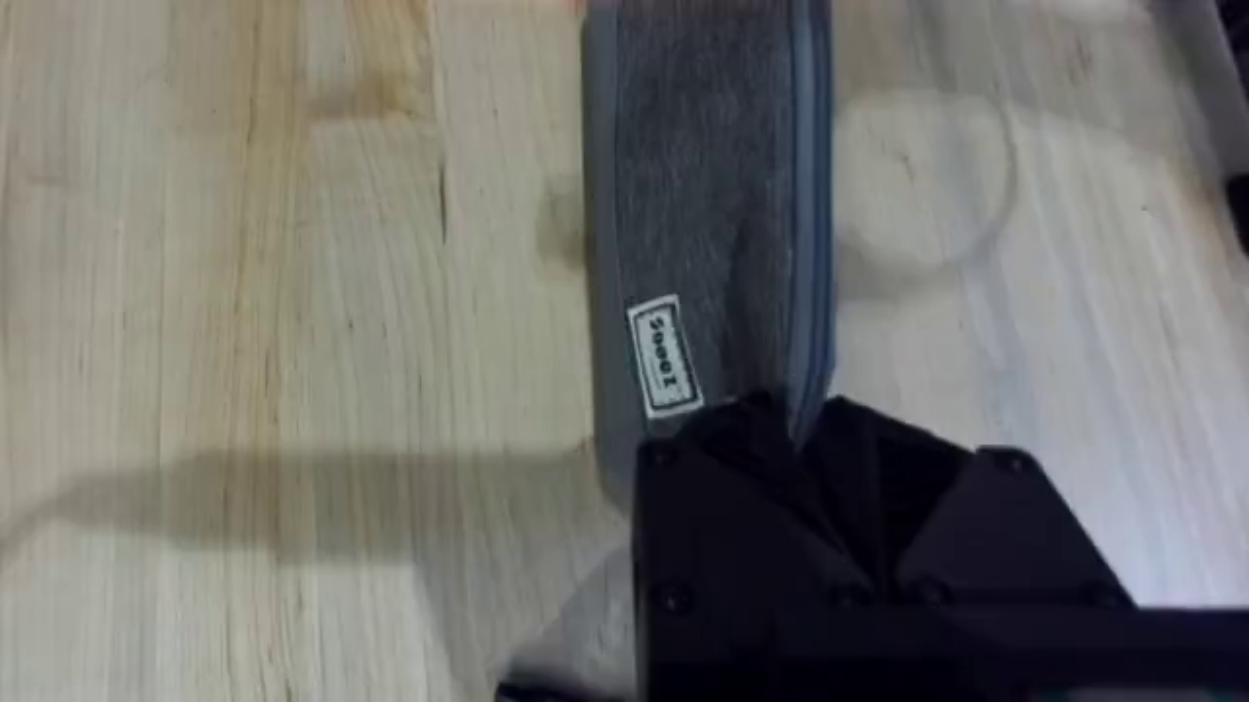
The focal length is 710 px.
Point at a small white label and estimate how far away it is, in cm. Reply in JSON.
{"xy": [664, 355], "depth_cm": 23.1}
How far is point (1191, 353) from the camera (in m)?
0.345
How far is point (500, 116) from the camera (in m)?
0.279
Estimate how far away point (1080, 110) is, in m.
0.366
